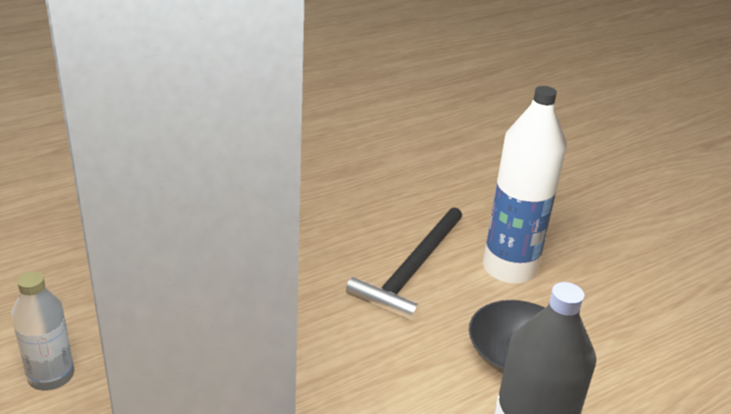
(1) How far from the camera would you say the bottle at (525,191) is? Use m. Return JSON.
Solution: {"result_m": 1.22}
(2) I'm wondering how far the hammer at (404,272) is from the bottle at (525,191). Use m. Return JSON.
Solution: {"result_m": 0.22}
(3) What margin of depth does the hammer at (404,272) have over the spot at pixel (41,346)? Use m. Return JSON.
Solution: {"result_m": 0.24}
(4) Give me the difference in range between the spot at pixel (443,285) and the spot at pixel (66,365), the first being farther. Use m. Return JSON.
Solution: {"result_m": 0.22}
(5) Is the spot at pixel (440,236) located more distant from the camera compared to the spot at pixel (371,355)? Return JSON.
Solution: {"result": true}
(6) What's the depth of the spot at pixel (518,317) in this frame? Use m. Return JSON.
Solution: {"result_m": 1.22}
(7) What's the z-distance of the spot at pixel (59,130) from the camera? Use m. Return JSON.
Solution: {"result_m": 1.60}
